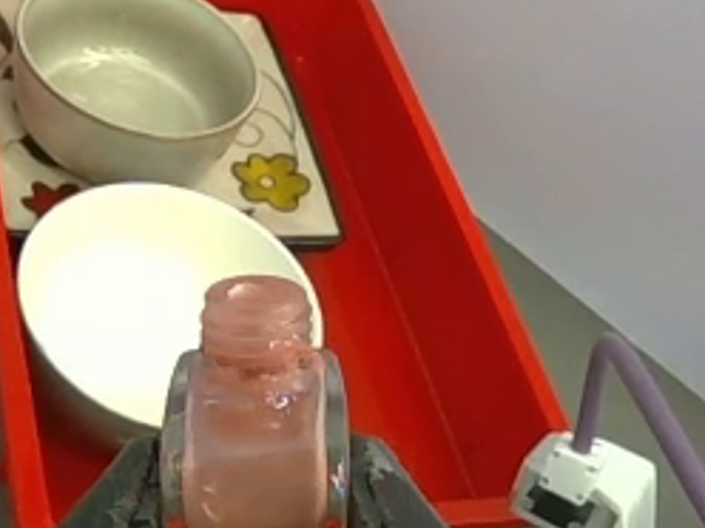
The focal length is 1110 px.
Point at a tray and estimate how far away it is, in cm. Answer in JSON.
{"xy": [422, 322], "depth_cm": 68.4}
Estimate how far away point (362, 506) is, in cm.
11.9
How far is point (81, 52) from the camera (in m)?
0.688
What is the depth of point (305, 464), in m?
0.117
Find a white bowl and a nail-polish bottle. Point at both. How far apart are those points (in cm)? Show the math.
White bowl: at (137, 86), depth: about 70.1 cm
Nail-polish bottle: at (257, 418), depth: about 11.8 cm
Offset across the image: about 17.5 cm
Depth offset = 70.1 - 11.8 = 58.3 cm
Distance = sqrt(offset across the image^2 + depth offset^2) = sqrt(17.5^2 + 58.3^2) = 60.9 cm
